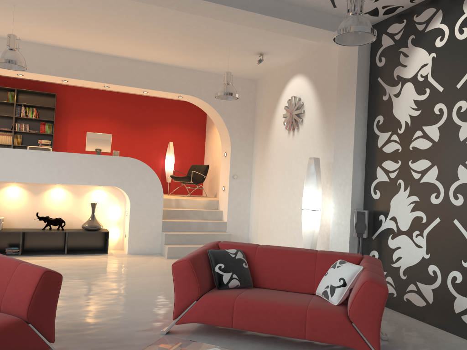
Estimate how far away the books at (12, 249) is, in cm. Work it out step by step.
Opposite edges: (5, 249), (19, 249)
Physical size ~ 22.2 cm
Size in pixels = 19 - 5 = 14 px
Focal length ~ 400 px
Distance = focal length * physical size / size in pixels = 400 * 22.2 / 14 = 634.3 cm
